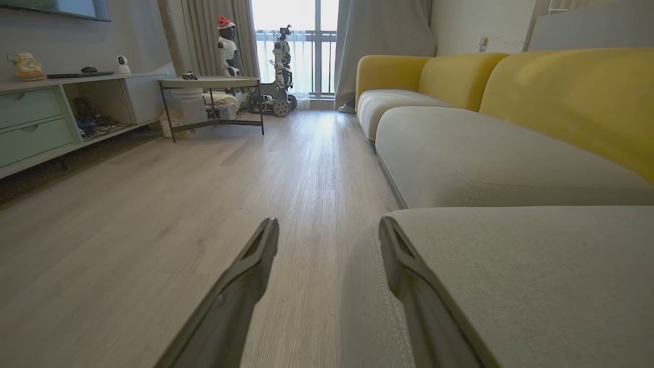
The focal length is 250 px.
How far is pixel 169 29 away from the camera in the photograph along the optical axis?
7.706 ft

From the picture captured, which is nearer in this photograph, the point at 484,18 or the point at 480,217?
the point at 480,217

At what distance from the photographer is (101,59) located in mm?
1893

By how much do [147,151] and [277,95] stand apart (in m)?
1.689

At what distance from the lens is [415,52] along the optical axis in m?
3.050

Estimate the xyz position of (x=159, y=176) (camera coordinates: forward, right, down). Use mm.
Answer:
(1428, -942, -39)

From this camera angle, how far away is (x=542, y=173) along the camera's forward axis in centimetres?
60.1

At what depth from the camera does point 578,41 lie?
1.189 metres

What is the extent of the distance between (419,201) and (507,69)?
1.028 metres

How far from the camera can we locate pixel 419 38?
119.20 inches

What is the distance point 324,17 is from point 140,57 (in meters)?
2.247

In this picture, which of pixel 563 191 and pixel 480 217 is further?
pixel 563 191

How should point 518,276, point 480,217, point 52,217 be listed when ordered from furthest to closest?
point 52,217, point 480,217, point 518,276

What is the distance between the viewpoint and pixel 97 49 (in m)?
1.861

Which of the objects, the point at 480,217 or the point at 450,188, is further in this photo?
the point at 450,188

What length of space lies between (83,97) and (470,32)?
311.3cm

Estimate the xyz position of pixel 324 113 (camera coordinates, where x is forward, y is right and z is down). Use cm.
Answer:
(325.0, -2.5, -89.1)

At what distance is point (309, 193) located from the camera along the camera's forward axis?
1247 millimetres

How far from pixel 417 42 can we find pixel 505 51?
1.527 meters

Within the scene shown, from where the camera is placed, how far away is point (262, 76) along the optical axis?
3.493 metres

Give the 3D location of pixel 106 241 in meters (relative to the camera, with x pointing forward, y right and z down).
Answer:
(0.899, -0.791, 0.208)

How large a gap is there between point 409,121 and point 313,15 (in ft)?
9.763

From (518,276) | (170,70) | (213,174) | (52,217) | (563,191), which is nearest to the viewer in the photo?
(518,276)
